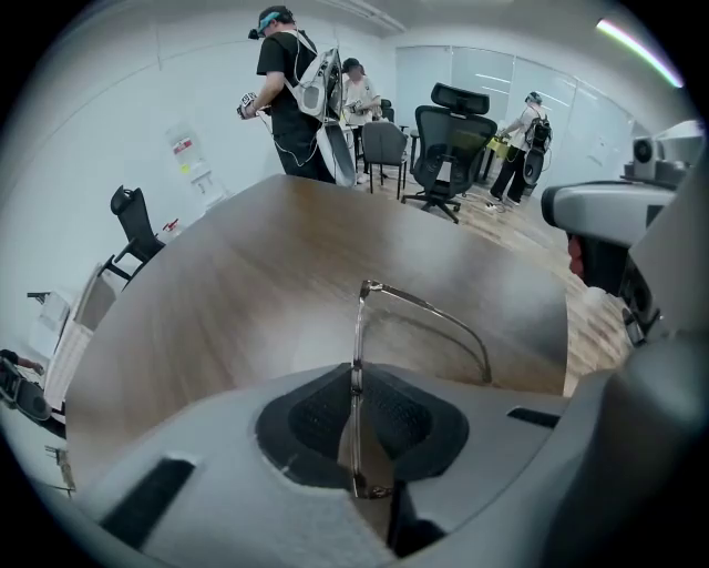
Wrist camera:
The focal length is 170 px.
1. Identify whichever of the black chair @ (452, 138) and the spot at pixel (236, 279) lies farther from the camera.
the black chair @ (452, 138)
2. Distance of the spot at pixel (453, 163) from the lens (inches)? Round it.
about 37 inches
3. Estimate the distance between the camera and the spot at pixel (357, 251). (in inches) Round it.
about 9 inches
